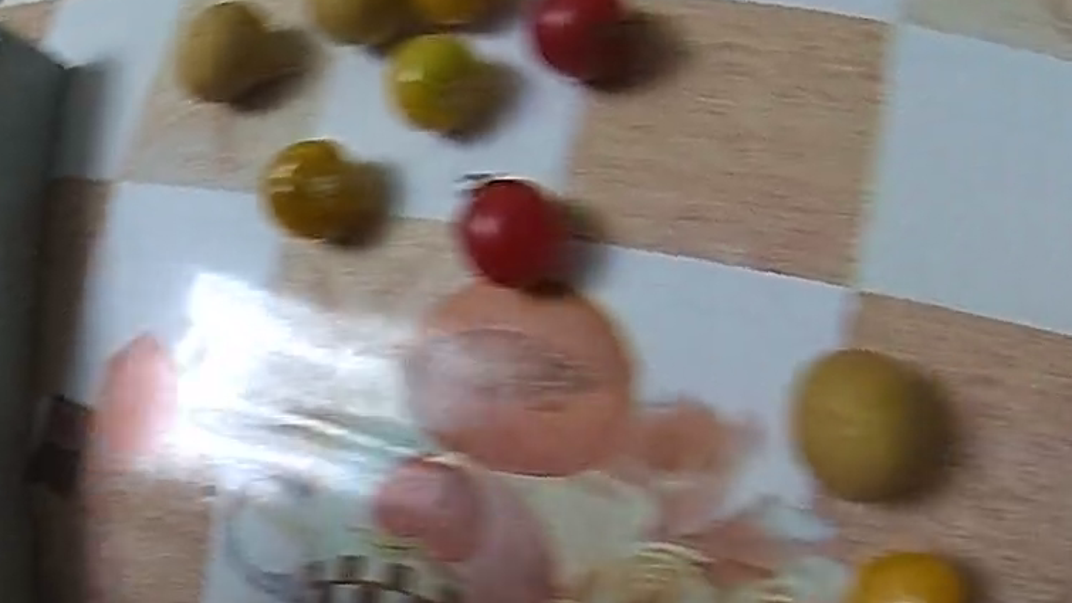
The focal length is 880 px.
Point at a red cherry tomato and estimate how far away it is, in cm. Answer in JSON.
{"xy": [516, 231], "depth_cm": 16.9}
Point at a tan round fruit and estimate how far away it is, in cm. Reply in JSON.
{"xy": [862, 410], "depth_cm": 14.9}
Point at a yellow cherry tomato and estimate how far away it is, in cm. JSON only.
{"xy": [909, 596], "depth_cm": 15.1}
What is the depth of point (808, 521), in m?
0.170
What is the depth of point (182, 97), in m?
0.207
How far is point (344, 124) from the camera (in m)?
0.197
